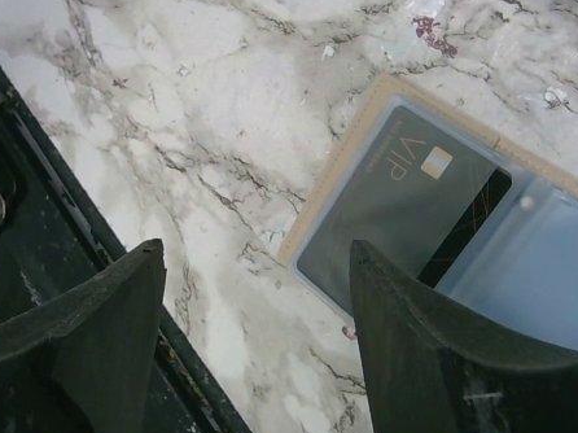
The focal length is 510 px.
How much farther away does pixel (208,92) sit than pixel (428,429) in centimetres? -> It's 20.9cm deeper.
How far back from the lens is pixel (539,4) in centimetres? -> The camera is 19.1cm from pixel (539,4).
How far is pixel (476,258) from where the picture was taken in centimetres? -> It's 19.9cm away.
From the camera, how far is pixel (320,364) in centimetres? -> Looks like 24.9cm.
how far is it pixel (320,364) to pixel (428,429)
(in centimetres) -> Just about 18.0cm.
Depth to pixel (258,7), please. (in centimetres) -> Looks like 26.1cm.
If I'm looking through this camera, how far away is pixel (564,106) in centimetres? -> Pixel (564,106) sits about 18.8cm away.
